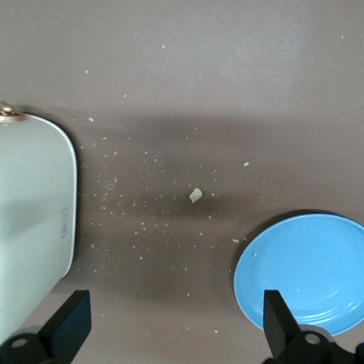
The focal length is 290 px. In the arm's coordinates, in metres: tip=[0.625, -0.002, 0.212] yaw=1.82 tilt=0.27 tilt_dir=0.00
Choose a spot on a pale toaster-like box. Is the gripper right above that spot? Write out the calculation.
Pale toaster-like box: pixel (4, 227)
Where the gripper would land: (200, 174)
Error right in the image ≈ -0.158 m
Error up in the image ≈ 0.000 m
Image right, in the arm's axes = (cos(yaw), sin(yaw)) = (cos(1.82), sin(1.82)) = (-0.247, 0.969)
Image up, in the arm's axes = (-sin(yaw), cos(yaw)) = (-0.969, -0.247)
Move = error right × image right + error up × image up = -0.158 × (-0.247, 0.969) + 0.000 × (-0.969, -0.247) = (0.039, -0.153) m
New position = tip + move = (0.625, -0.002) + (0.039, -0.153) = (0.664, -0.155) m
Length of the move = √(0.039² + (-0.153)²) = 0.158 m
Lined up (within 0.02 m)? 0.158 ≥ 0.02, so no
